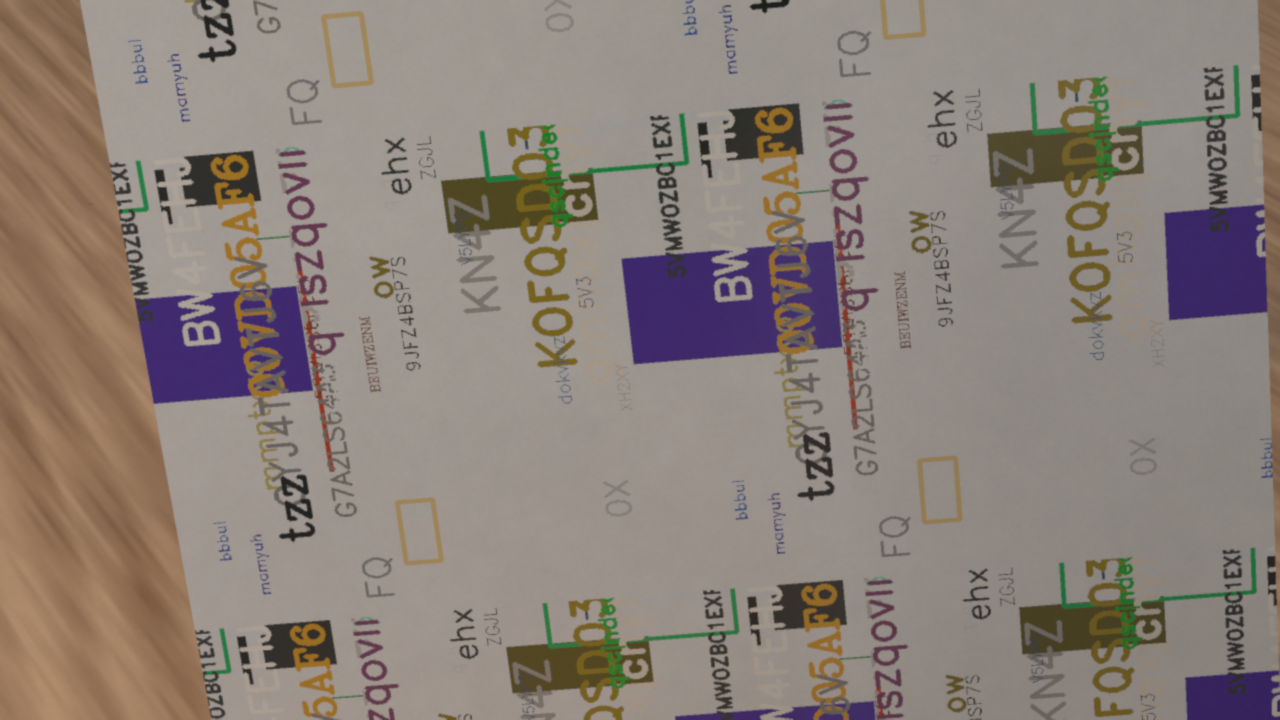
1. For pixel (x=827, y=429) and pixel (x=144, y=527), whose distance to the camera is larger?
Pixel (x=144, y=527).
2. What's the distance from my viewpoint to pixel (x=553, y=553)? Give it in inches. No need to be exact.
26 in.
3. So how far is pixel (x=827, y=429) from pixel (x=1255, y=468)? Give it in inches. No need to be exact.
3 in.
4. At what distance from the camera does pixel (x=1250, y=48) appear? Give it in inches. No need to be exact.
24 in.
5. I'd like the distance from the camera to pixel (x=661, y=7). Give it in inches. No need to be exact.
24 in.
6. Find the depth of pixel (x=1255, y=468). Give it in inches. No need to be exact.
26 in.
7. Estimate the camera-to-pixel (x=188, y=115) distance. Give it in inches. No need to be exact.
25 in.
